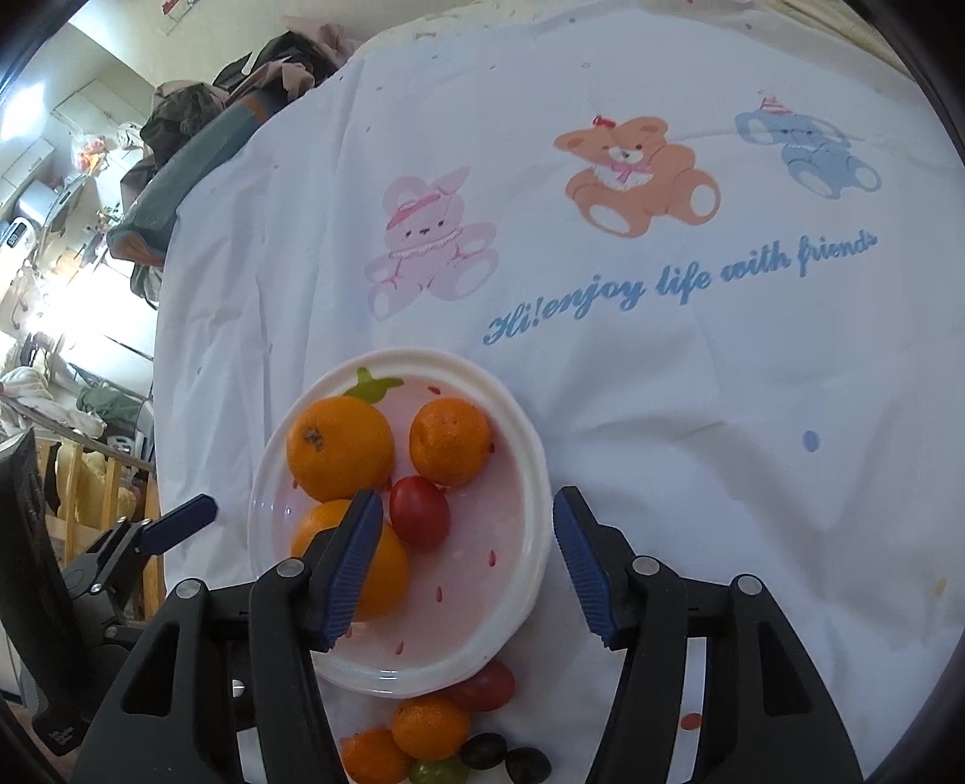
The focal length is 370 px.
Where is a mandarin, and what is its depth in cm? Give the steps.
Position in the image: (450, 441)
Opposite edges: (431, 482), (468, 400)
Apparent size = sqrt((468 - 431)^2 + (482 - 400)^2) = 90 px
Actual size ≈ 4.3 cm
Depth = focal length * actual size / apparent size = 370 * 4.3 / 90 = 17.7 cm
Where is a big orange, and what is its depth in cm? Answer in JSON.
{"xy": [339, 448], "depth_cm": 18.3}
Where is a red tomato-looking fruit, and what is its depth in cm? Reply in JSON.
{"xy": [420, 513], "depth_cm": 17.3}
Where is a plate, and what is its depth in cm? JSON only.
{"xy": [531, 459], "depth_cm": 16.4}
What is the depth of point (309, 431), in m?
0.18
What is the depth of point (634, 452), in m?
0.15
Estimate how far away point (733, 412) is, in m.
0.14
